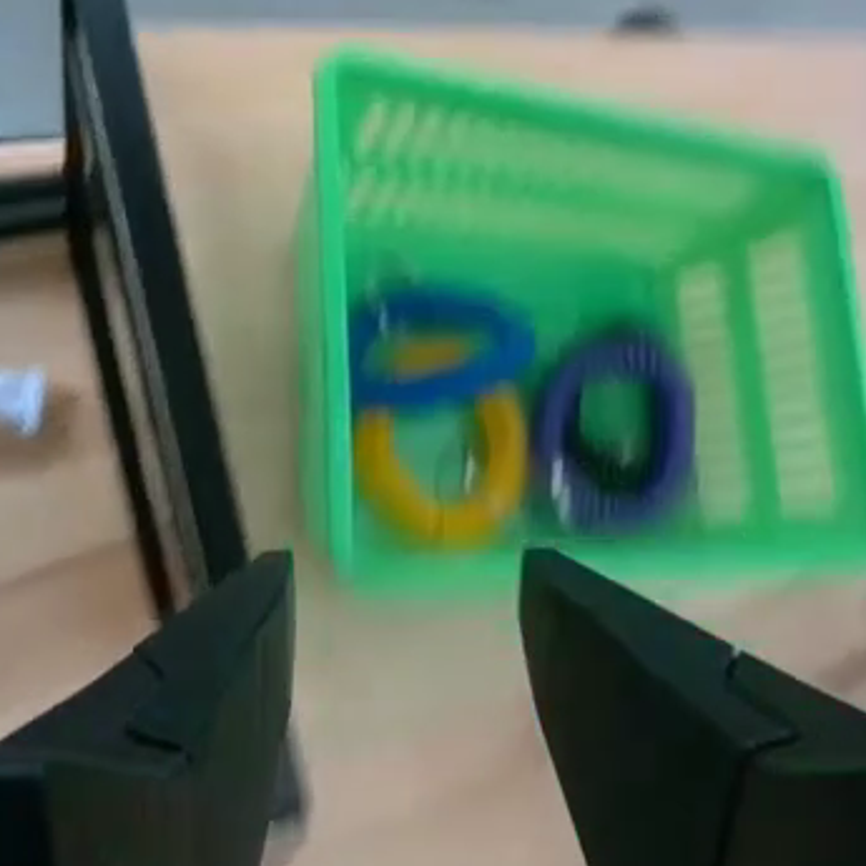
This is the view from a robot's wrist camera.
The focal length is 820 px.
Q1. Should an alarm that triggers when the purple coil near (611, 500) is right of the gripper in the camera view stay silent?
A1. no

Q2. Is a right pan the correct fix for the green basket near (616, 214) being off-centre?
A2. yes

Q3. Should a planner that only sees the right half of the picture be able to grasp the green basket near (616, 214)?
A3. yes

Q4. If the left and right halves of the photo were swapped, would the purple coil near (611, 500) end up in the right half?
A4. no

